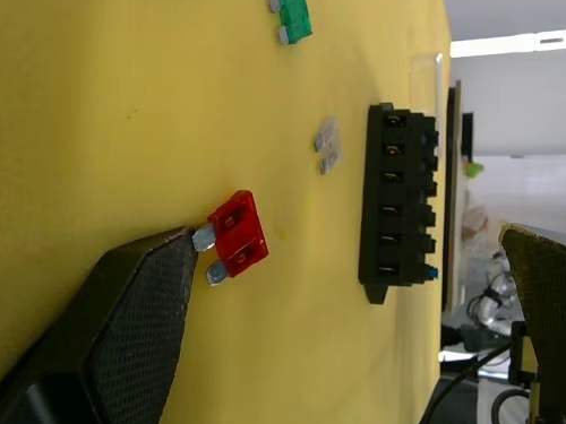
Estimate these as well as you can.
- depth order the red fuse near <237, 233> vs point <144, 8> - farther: The red fuse near <237, 233>.
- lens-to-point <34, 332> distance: 0.065 m.
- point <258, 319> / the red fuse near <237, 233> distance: 0.031 m.
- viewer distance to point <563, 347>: 0.073 m.
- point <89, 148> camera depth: 0.072 m.
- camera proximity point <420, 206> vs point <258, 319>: Point <258, 319>.
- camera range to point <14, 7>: 0.060 m.
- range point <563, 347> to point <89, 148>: 0.087 m.
